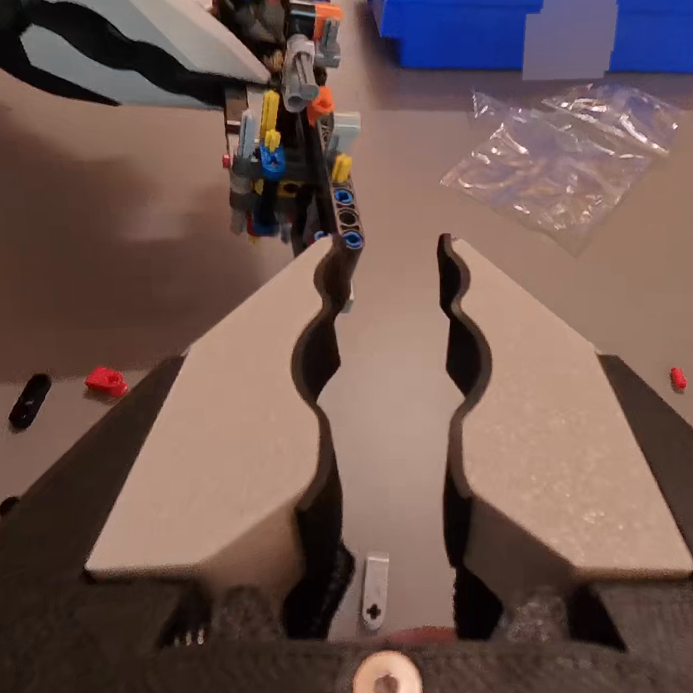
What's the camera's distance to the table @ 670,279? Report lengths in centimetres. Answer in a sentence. The camera is 29.9 cm from the table @ 670,279.
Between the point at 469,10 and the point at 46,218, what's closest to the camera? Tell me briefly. The point at 46,218, it seems.
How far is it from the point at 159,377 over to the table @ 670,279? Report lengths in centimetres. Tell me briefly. Just about 29.8 cm.
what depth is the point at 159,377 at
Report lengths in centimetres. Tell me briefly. Roughly 9.2 cm.
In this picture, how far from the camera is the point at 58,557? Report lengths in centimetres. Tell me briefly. Roughly 6.9 cm.
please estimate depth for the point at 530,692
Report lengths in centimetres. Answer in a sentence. It's about 5.1 cm away.
